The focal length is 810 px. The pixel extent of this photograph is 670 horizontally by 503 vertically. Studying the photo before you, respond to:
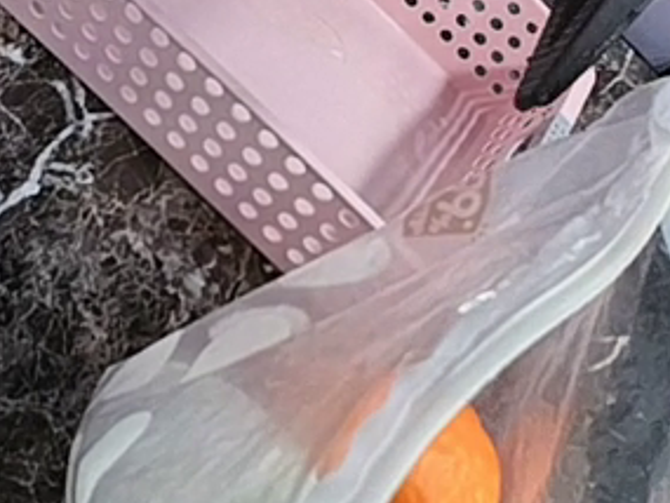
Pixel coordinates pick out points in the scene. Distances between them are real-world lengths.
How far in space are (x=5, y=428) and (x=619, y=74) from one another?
0.522 m

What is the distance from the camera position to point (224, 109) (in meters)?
0.312

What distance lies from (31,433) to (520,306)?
9.58 inches

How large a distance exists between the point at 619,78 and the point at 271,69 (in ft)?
1.059

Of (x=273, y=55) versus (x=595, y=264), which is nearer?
(x=595, y=264)

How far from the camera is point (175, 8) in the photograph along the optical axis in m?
0.402

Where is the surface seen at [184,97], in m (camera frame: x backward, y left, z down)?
(-0.322, 0.061, -0.063)

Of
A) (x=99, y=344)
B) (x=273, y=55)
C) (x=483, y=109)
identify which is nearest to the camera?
(x=99, y=344)

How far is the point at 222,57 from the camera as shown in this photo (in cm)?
40.5

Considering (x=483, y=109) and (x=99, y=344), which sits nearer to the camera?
(x=99, y=344)

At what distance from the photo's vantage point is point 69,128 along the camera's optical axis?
0.349 metres

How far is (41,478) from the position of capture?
0.288m

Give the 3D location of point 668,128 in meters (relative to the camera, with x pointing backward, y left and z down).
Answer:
(-0.138, -0.061, -0.022)

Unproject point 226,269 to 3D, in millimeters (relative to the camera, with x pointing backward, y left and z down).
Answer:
(-365, 49, 8)

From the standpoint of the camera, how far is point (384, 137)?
1.450 feet

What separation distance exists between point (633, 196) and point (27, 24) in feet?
1.004

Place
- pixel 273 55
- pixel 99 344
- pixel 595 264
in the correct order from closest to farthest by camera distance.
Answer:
pixel 595 264
pixel 99 344
pixel 273 55

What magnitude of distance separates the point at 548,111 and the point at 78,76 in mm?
238

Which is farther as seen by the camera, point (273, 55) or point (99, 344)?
point (273, 55)

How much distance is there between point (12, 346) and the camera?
30.1cm

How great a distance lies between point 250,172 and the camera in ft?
1.091

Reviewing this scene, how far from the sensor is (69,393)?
0.306 meters
